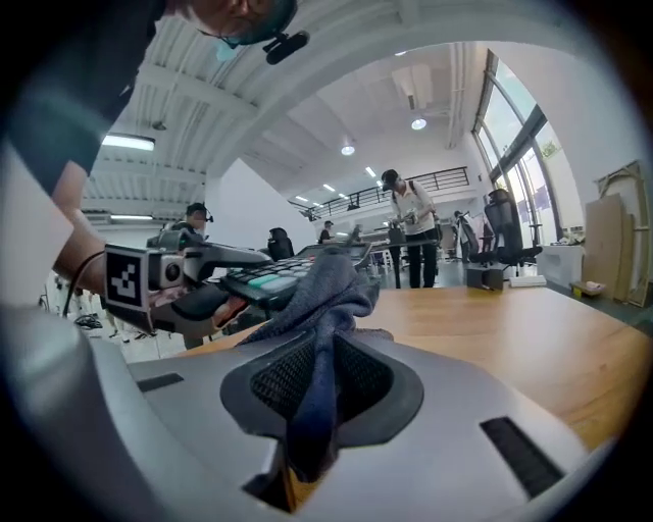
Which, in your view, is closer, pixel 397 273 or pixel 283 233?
pixel 397 273

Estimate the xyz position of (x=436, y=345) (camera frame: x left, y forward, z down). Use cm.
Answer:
(-22.3, 24.8, 18.0)

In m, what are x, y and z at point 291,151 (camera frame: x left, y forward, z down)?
(1.577, 6.048, -4.764)

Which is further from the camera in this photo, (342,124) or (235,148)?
(342,124)

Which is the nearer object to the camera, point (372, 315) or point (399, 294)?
point (372, 315)

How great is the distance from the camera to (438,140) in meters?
4.387

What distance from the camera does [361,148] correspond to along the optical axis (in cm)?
589.4

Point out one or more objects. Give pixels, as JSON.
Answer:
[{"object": "office chair", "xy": [504, 228]}, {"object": "dark blue-grey cloth", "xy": [323, 296]}, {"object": "standing person", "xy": [414, 220]}]

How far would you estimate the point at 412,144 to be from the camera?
4.948m

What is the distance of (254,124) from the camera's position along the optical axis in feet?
4.775

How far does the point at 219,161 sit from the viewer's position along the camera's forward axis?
6.583 feet

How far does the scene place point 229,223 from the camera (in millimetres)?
2737

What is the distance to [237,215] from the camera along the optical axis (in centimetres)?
293.3

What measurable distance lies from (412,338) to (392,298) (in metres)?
0.343

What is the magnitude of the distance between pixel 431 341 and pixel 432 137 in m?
7.594

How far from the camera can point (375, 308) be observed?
53.0 cm

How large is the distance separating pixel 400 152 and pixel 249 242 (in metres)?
6.632

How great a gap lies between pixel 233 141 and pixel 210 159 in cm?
89.0
